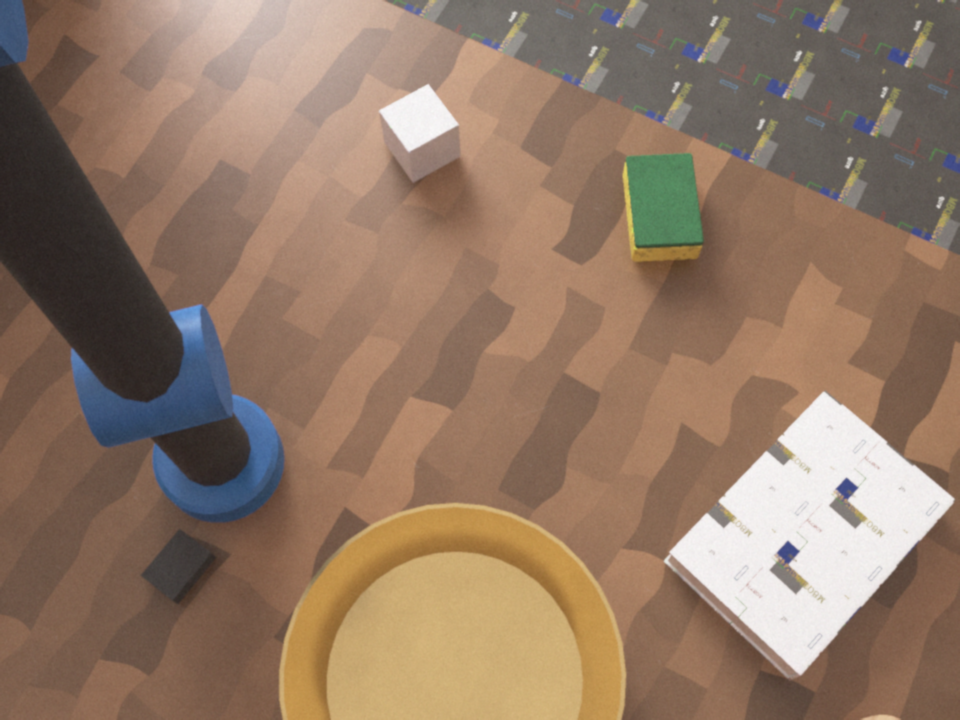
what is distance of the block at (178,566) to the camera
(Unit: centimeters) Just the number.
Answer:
84.0
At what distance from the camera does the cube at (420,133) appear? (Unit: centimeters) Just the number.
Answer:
94.0
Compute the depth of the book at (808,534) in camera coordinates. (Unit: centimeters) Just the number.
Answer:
82.5
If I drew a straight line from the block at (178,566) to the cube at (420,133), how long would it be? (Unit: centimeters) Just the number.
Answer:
39.8
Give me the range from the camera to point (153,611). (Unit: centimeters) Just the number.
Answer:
84.4
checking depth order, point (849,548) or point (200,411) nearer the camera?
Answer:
point (200,411)
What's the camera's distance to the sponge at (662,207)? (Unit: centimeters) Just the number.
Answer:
93.1
